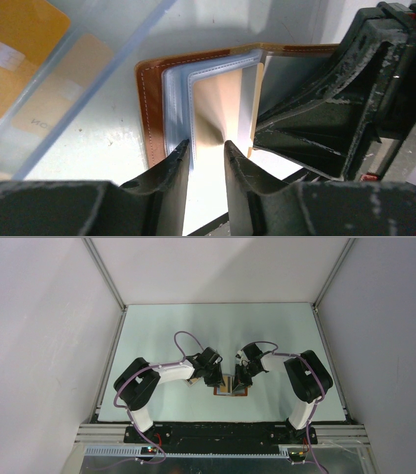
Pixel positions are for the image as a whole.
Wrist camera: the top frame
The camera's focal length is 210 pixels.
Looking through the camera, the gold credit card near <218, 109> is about 0.148 m away.
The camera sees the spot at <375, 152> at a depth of 0.113 m.
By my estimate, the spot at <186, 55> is 0.121 m from the camera.
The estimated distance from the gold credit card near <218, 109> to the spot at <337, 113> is 0.076 m.
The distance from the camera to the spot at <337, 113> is 0.133 m.
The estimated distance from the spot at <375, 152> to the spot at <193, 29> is 0.119 m.
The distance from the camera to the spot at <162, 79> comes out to 0.121 m.
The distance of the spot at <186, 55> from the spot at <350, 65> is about 0.088 m.
